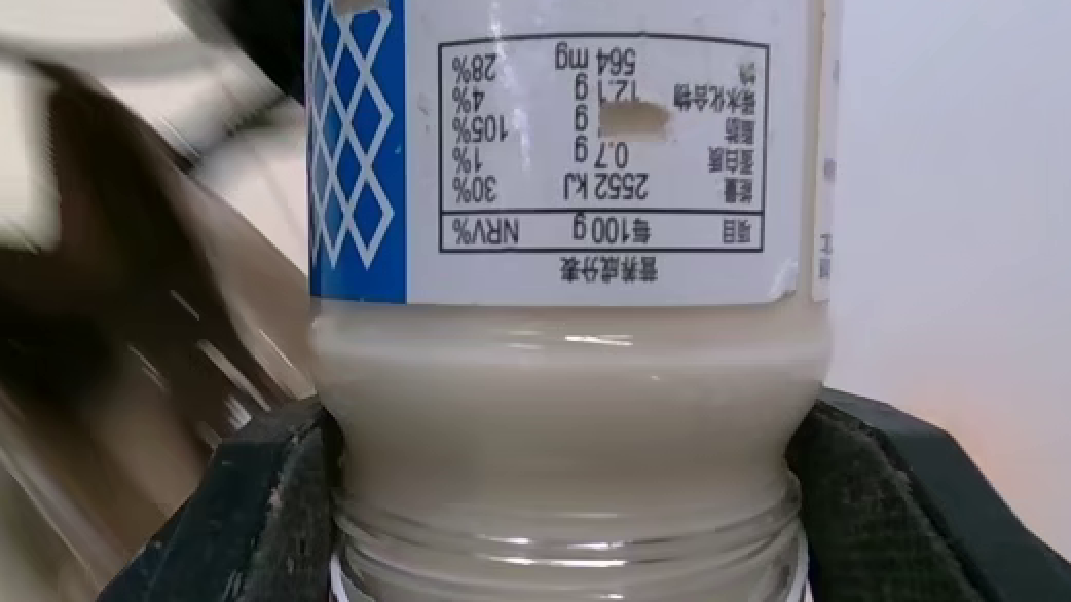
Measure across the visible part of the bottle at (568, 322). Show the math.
Real size ≈ 5.1 cm
Edges: (315, 322), (827, 322)
Size in pixels = 827 - 315 = 512 px
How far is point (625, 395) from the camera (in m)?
0.071
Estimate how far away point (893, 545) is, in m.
0.071
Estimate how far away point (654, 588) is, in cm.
7.5
